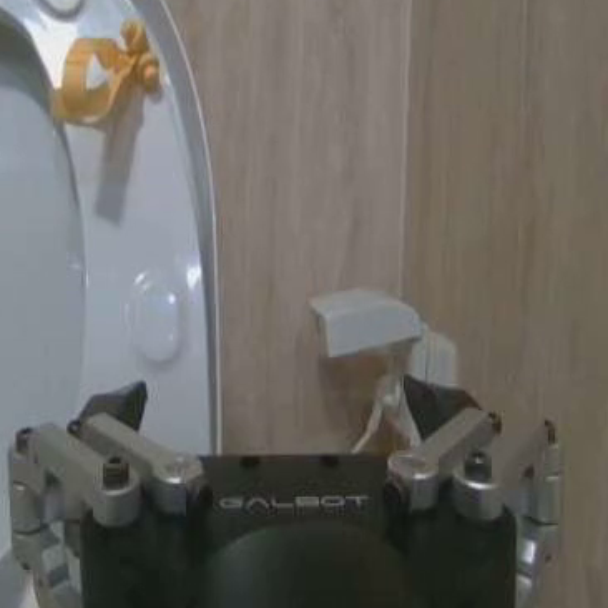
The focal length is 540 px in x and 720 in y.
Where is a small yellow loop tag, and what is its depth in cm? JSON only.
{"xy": [128, 65], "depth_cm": 37.1}
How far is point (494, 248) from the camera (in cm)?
60.1
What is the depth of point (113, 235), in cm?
36.1
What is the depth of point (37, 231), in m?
0.408
